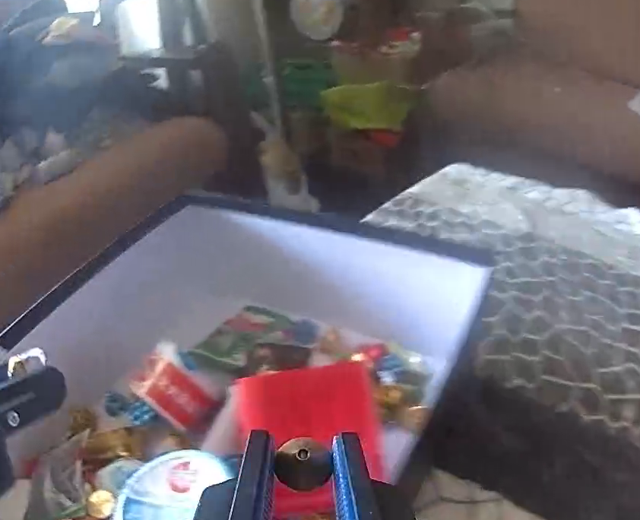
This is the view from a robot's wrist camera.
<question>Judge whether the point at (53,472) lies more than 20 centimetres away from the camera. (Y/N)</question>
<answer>Y</answer>
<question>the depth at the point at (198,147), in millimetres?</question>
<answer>899 millimetres</answer>
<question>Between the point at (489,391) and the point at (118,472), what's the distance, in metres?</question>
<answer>0.291 metres</answer>
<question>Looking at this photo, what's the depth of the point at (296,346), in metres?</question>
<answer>0.394 metres</answer>
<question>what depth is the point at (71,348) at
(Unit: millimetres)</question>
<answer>336 millimetres</answer>
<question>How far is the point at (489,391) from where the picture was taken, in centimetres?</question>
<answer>34.8 centimetres</answer>
